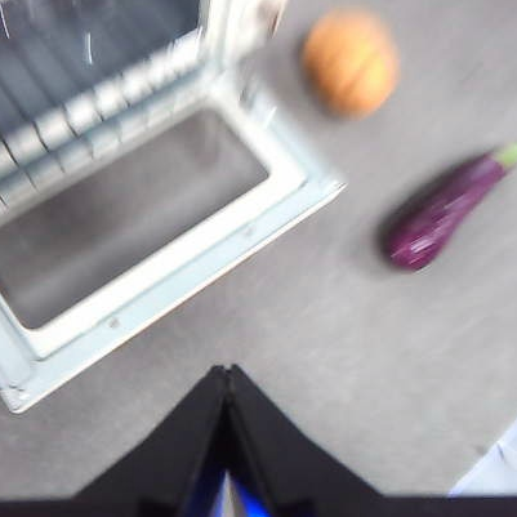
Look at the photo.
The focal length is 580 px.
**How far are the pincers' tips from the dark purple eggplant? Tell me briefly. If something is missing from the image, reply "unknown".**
The dark purple eggplant is 409 mm away.

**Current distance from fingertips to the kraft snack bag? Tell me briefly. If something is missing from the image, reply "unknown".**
unknown

